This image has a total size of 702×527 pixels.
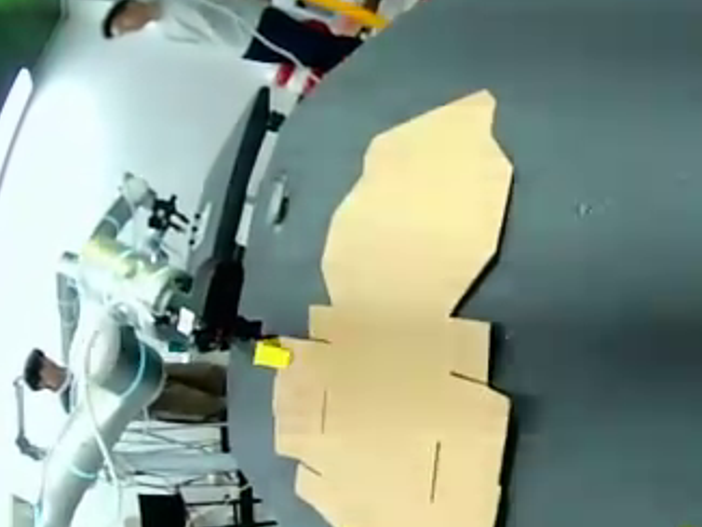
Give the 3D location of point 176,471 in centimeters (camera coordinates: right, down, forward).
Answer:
(-86.9, 85.5, 182.4)

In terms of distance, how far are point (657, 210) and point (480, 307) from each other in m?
0.131

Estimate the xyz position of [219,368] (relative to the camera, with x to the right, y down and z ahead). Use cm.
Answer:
(-90.0, 62.6, 287.2)

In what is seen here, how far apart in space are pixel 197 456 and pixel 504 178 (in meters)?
2.021

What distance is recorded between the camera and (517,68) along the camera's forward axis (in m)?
0.315

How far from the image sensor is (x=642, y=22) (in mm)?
219

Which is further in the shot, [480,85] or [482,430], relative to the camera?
[480,85]

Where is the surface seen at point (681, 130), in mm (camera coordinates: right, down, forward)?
(158, -79, 182)

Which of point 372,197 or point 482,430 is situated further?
point 372,197

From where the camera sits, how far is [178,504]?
6.115ft

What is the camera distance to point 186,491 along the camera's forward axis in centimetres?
216.2

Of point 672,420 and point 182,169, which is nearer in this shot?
point 672,420

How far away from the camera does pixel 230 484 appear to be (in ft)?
7.787

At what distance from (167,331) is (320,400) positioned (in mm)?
228

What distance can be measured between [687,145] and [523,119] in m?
0.129

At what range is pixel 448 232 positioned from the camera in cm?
33.1

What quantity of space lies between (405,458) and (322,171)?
1.376ft

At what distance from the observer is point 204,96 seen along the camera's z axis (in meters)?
3.386

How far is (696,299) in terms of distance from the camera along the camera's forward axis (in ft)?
0.513

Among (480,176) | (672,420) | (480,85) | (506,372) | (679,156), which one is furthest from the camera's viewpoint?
(480,85)

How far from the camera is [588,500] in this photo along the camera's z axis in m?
0.178

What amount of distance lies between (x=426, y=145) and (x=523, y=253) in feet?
0.561

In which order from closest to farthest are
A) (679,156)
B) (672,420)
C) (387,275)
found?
1. (672,420)
2. (679,156)
3. (387,275)
